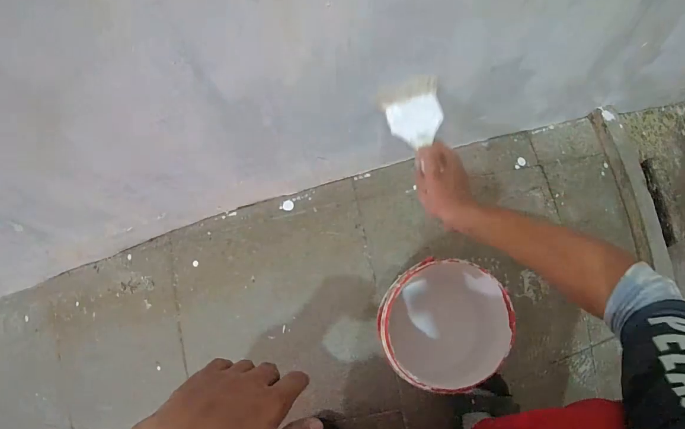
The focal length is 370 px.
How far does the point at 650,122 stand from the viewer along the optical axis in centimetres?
73.4

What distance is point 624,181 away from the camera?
0.626 metres

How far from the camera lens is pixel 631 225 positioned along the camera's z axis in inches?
24.36

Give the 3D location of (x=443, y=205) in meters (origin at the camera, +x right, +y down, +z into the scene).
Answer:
(0.120, -0.011, 0.423)

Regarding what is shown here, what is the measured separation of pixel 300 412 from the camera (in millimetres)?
580

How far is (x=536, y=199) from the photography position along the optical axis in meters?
0.662

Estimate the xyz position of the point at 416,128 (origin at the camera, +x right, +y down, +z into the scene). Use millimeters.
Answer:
(98, -117, 477)

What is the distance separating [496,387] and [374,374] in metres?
0.220

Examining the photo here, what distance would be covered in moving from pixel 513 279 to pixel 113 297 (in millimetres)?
825

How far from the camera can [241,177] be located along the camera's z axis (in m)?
0.588

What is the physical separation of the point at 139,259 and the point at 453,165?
650mm

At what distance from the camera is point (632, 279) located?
0.255 metres

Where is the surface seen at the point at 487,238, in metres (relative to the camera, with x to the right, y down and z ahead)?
(0.166, 0.027, 0.395)

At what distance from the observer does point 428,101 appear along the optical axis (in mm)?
475

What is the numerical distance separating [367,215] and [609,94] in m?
0.622

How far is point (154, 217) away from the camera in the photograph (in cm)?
59.9

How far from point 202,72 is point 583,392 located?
0.816 m
